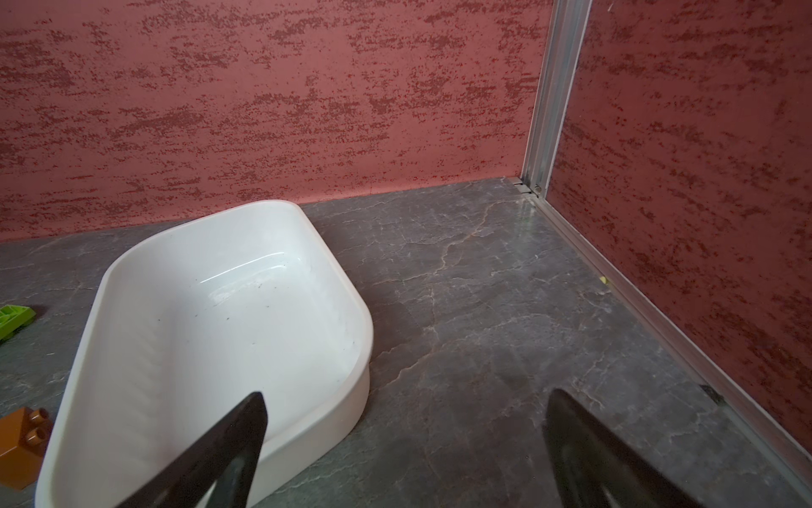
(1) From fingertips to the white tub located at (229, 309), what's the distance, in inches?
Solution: 9.6 inches
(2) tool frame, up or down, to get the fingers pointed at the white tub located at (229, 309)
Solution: down
